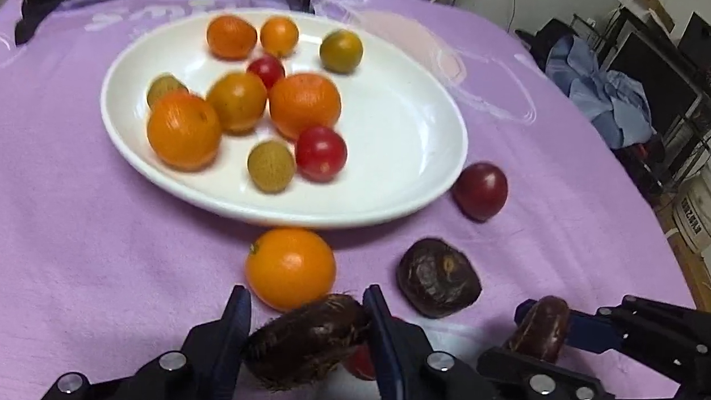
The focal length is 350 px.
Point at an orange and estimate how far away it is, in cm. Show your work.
Location: (302, 101)
Edge pixels: (270, 114), (338, 92)
Size in pixels = sqrt((338 - 270)^2 + (114 - 92)^2) = 71 px
Physical size: about 4.4 cm
Distance = focal length * physical size / size in pixels = 350 * 4.4 / 71 = 21.7 cm
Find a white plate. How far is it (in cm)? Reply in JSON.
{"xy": [402, 132], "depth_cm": 25.5}
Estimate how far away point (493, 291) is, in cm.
18.9
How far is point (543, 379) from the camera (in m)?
0.064
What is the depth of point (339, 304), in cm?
10.6
